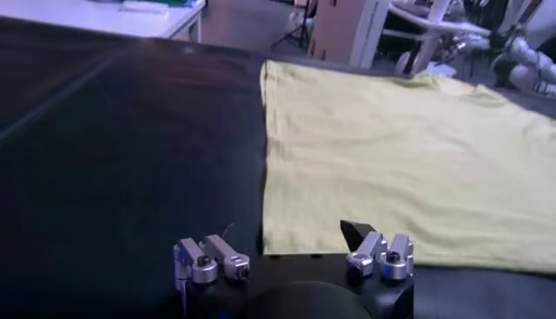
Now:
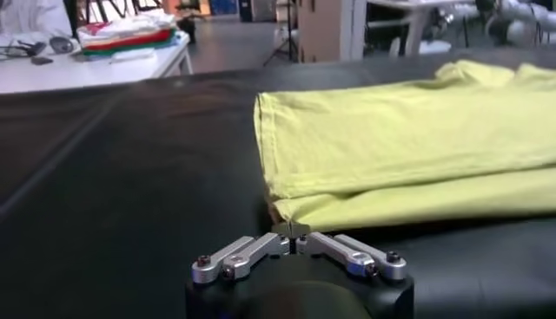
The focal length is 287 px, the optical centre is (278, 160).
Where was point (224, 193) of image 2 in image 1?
[218, 173]
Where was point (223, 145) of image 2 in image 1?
[224, 124]
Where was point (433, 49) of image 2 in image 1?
[438, 72]
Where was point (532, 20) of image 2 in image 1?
[536, 67]
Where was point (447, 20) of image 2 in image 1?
[459, 47]
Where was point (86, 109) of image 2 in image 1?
[89, 54]
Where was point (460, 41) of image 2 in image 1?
[465, 70]
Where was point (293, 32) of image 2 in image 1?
[308, 20]
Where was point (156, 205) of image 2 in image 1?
[150, 171]
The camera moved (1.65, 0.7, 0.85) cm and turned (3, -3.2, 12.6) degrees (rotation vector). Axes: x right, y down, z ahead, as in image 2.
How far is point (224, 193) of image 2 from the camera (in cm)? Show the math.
In image 1: (218, 173)
Lens distortion: small
Without the rotation = (218, 173) rotated by (-3, 3.2, -12.6) degrees = (240, 199)
Disparity in x = 240 - 224 = 16 px
Pixels from centre = 240 - 278 = -38 px
Depth = (focal length * move right - pixels from centre * move ahead) / disparity = (287 * 1.65 - (-38) * 0.85) / 16 = (473.55 - (-32.3)) / 16 = 505.85 / 16 = 31.6 cm
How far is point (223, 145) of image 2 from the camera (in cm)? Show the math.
In image 1: (224, 124)
Lens distortion: small
Without the rotation = (224, 124) rotated by (-3, 3.2, -12.6) degrees = (236, 150)
Disparity in x = 236 - 223 = 13 px
Pixels from centre = 236 - 278 = -42 px
Depth = (focal length * move right - pixels from centre * move ahead) / disparity = (287 * 1.65 - (-42) * 0.85) / 13 = (473.55 - (-35.7)) / 13 = 509.25 / 13 = 39.2 cm
